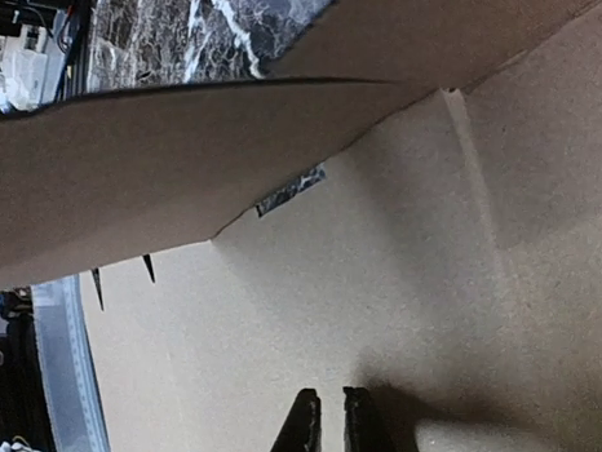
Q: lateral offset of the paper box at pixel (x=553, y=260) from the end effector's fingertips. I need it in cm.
Right by 3.7 centimetres
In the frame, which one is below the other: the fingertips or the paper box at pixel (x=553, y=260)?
The fingertips
